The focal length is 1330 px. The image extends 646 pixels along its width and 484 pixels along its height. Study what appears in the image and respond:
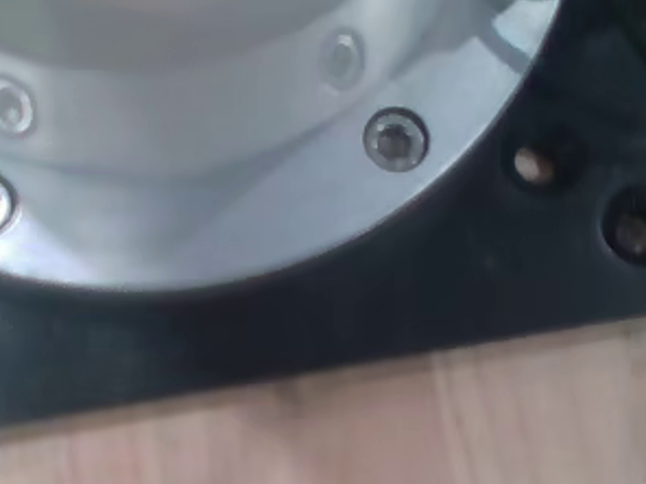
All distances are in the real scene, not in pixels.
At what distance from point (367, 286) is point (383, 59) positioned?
3.1cm

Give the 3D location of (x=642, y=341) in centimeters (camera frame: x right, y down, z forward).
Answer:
(4.6, 1.4, 19.0)

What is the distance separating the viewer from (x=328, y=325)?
0.600ft

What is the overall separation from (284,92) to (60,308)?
0.04m

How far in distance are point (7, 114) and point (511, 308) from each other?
72 millimetres

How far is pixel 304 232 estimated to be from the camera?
0.17 metres

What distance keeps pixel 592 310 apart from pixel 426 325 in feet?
0.08

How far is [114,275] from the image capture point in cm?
16.9

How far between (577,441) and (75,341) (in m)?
0.07

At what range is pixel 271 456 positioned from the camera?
7.16 inches

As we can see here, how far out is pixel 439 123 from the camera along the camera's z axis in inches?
7.00

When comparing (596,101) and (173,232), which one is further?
(596,101)

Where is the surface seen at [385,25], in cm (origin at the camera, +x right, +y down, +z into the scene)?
(0.8, -2.7, 16.8)

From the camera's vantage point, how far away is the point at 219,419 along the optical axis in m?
0.18

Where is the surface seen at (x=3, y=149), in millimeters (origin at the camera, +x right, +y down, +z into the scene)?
(-40, -12, 171)

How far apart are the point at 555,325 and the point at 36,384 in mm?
72

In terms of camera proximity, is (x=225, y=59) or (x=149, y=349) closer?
(x=225, y=59)

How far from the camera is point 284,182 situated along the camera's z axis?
17.4 centimetres

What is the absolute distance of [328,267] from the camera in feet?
0.60

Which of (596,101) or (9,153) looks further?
(596,101)

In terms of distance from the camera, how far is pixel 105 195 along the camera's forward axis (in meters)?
0.17
